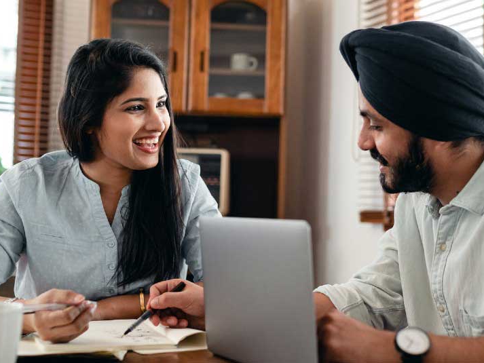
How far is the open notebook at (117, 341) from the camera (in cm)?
108.3
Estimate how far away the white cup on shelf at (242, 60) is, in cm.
323.0
